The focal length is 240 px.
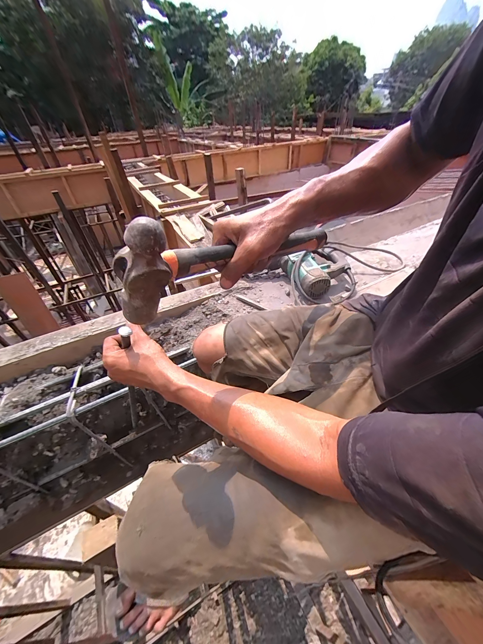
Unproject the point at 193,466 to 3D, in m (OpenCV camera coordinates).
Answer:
(-0.065, 0.196, 0.320)

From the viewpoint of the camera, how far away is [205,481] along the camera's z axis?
29.2cm

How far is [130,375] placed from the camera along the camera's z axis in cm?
35.2

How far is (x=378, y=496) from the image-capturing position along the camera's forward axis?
171mm

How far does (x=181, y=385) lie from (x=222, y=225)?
8.54 inches

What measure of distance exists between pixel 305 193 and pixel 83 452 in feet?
2.469

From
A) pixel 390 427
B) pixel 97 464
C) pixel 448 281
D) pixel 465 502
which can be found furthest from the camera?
pixel 97 464

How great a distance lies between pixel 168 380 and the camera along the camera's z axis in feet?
1.087

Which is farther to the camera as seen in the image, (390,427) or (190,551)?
(190,551)

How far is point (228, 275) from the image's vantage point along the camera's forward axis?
29.4 cm

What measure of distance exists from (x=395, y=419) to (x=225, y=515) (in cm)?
20.5

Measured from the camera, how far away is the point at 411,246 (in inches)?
36.83

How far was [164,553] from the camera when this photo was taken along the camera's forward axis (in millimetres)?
254

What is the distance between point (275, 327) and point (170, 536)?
12.81 inches

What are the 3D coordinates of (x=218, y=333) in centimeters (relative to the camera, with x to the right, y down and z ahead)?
(-4.9, 2.5, 49.7)

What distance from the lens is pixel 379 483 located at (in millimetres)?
166

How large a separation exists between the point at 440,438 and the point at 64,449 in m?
0.747

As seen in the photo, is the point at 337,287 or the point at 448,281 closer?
the point at 448,281

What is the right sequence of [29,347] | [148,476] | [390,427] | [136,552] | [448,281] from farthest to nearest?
[29,347]
[148,476]
[136,552]
[448,281]
[390,427]

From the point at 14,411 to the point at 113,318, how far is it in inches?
11.22

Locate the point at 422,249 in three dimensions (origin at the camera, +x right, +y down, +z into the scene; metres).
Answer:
(0.695, -0.278, 0.902)

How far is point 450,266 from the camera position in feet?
0.659

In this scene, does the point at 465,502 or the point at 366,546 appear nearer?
the point at 465,502
